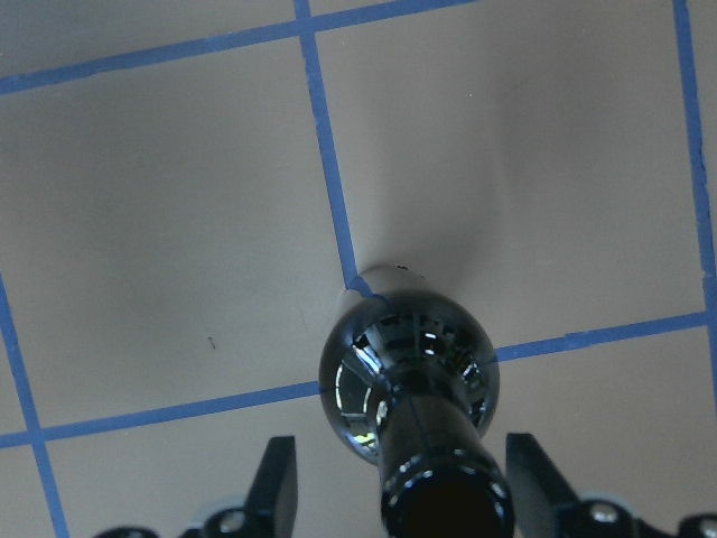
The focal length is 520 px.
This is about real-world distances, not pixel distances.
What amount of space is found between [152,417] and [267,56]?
0.26 meters

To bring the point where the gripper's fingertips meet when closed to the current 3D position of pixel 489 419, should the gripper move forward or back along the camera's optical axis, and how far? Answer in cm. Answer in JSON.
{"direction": "forward", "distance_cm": 4.5}

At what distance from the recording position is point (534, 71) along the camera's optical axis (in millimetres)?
340

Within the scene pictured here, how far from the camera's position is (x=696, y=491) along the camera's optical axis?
37.1 cm

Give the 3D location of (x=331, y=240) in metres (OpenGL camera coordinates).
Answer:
(-0.023, 0.017, -0.352)

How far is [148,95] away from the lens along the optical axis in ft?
1.12

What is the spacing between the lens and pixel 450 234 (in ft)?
1.15

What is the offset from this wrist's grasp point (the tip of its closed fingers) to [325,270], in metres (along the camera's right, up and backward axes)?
(-0.038, 0.057, -0.195)

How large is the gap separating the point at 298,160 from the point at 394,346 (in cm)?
19.1

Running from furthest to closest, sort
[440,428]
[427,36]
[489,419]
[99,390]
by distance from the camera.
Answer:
[99,390] > [427,36] > [489,419] > [440,428]

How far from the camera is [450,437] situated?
134 mm

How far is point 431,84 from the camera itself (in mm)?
341

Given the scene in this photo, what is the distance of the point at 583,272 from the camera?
0.35m

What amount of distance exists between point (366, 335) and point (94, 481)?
0.29 metres

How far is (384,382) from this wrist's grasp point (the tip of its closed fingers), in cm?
3.0

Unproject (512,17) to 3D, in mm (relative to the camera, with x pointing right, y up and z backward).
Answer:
(96, 162, -336)

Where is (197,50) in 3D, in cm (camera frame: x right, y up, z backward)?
(-11.0, 14.1, -33.9)

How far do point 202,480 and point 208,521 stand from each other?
293 millimetres

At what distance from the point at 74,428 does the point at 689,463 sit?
1.444ft

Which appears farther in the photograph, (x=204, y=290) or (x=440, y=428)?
(x=204, y=290)

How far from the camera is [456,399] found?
0.17 meters

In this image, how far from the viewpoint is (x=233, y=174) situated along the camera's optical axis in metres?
0.35

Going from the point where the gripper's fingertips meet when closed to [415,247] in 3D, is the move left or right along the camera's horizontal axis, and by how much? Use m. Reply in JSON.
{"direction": "right", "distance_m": 0.023}

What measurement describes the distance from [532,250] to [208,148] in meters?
0.23

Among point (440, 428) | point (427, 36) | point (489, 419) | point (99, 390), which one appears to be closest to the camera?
point (440, 428)

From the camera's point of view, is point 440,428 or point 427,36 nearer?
point 440,428
